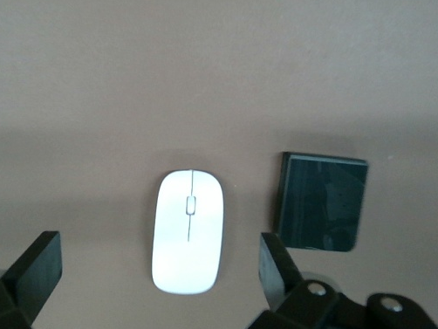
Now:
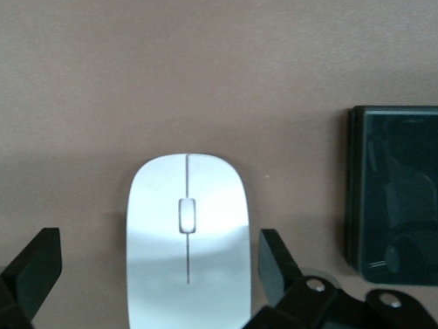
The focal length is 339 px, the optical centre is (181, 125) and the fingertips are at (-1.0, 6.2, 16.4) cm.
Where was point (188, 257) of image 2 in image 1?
[189, 227]
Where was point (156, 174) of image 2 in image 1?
[175, 180]
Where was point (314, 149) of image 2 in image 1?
[261, 172]
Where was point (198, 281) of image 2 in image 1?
[194, 241]
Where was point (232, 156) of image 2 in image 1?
[216, 173]
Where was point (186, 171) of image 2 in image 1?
[191, 180]
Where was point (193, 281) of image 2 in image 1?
[191, 240]
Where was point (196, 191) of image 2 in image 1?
[197, 192]
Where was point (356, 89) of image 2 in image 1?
[287, 141]
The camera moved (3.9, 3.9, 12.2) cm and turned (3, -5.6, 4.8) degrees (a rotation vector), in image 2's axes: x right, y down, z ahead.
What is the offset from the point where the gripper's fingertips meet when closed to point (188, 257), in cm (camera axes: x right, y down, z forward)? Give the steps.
Match in image 1: (189, 227)
Lens distortion: small
Without the rotation = (189, 227) rotated by (-3, 5.6, -4.8) degrees = (232, 245)
Parallax in x = 232 - 188 = 44 px
Pixels from centre = 232 - 181 = 51 px
Depth = (focal length · move right - pixels from centre · move ahead) / parallax = (339 · 3.9 - 51 · 12.2) / 44 = (1322.1 - 622.2) / 44 = 699.9 / 44 = 15.9 cm
Right of the camera = (x - centre x) · depth / focal length = (188 - 181) · 15.9 / 339 = 0.3 cm
Down from the camera = (y - centre y) · depth / focal length = (257 - 125) · 15.9 / 339 = 6.2 cm
From the fingertips = (right, down, depth) - fingertips = (0.3, 6.2, 15.9) - (-1.0, 6.2, 16.4) = (1.3, 0.0, -0.5) cm
Between the fingers? yes
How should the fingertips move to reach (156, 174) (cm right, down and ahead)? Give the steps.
Match in image 1: (175, 180)
Lens distortion: small
Without the rotation = (175, 180) rotated by (-3, 5.6, -4.8) degrees = (214, 198)
Parallax in x = 214 - 156 = 58 px
Pixels from centre = 214 - 181 = 33 px
Depth = (focal length · move right - pixels from centre · move ahead) / parallax = (339 · 3.9 - 33 · 12.2) / 58 = (1322.1 - 402.6) / 58 = 919.5 / 58 = 15.9 cm
Right of the camera = (x - centre x) · depth / focal length = (156 - 181) · 15.9 / 339 = -1.2 cm
Down from the camera = (y - centre y) · depth / focal length = (174 - 125) · 15.9 / 339 = 2.3 cm
From the fingertips = (right, down, depth) - fingertips = (-1.2, 2.3, 15.9) - (-1.0, 6.2, 16.4) = (-0.2, -3.9, -0.5) cm
Between the fingers? no
